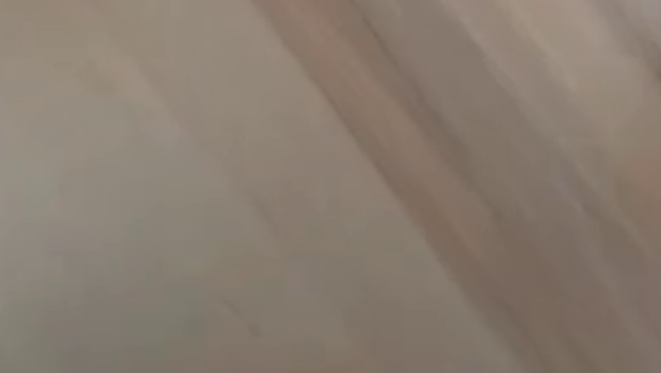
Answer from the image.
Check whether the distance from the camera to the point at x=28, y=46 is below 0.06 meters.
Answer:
Nope
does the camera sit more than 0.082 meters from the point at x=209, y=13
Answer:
Yep
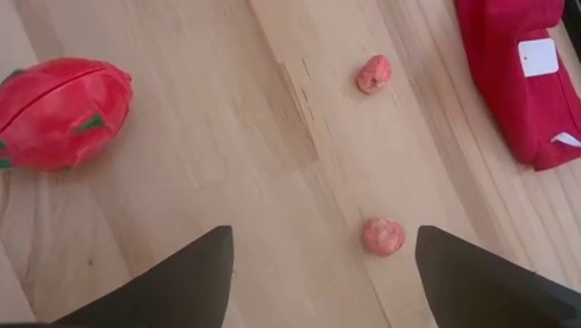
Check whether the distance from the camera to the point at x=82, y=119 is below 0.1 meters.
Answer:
Nope
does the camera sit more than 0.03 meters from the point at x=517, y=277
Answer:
Yep
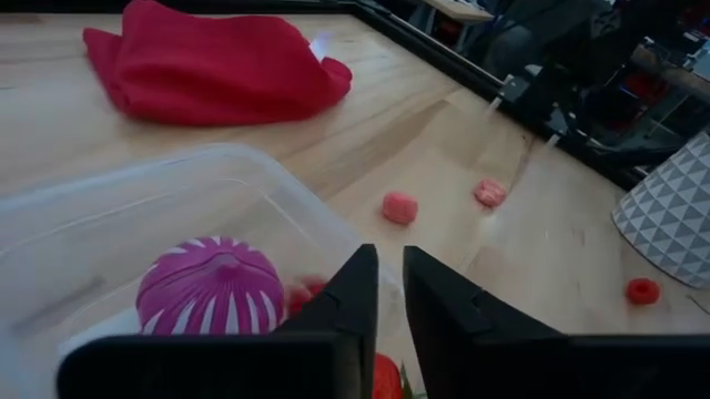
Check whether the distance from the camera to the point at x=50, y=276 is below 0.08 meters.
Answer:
Nope
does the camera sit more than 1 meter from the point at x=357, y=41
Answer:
Nope
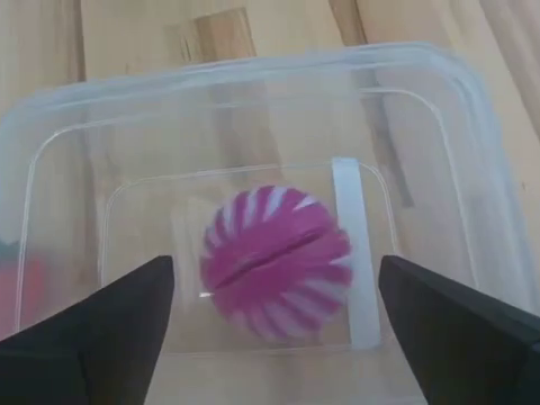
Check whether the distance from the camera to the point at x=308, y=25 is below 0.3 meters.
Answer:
Yep
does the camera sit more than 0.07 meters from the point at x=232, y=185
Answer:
Yep
